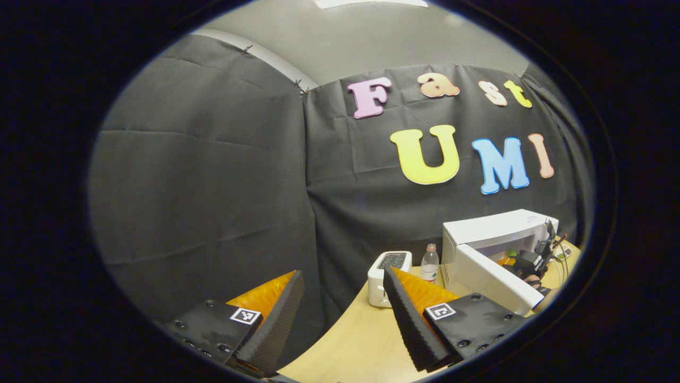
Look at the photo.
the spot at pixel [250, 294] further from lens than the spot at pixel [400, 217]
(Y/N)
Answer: N
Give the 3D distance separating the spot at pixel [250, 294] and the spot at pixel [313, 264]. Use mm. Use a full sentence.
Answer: Going straight from the spot at pixel [250, 294] to the spot at pixel [313, 264] covers 818 mm.
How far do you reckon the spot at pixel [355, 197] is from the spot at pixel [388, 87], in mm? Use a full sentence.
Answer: The estimated distance from the spot at pixel [388, 87] to the spot at pixel [355, 197] is 846 mm.
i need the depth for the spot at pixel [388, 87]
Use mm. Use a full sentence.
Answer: In camera coordinates, the spot at pixel [388, 87] has a depth of 874 mm.
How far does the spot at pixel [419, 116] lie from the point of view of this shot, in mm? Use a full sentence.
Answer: The spot at pixel [419, 116] lies at roughly 780 mm from the camera.
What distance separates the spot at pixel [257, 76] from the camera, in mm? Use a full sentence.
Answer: The depth of the spot at pixel [257, 76] is 677 mm.
